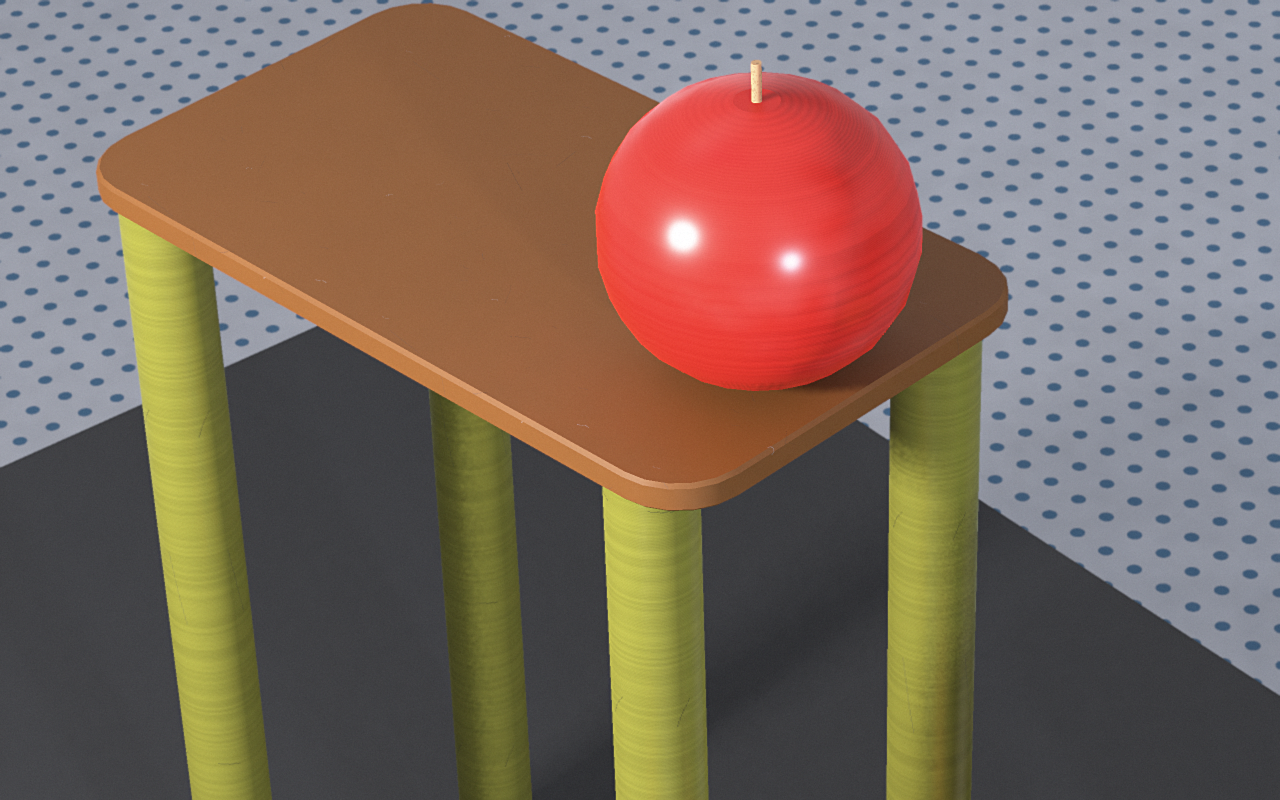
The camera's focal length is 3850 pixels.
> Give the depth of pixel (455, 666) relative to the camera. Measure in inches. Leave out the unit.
47.1
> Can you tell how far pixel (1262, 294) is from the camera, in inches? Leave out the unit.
108.0
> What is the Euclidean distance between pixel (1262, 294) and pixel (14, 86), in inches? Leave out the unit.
39.4
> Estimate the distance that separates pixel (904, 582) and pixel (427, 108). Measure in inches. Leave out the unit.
7.2
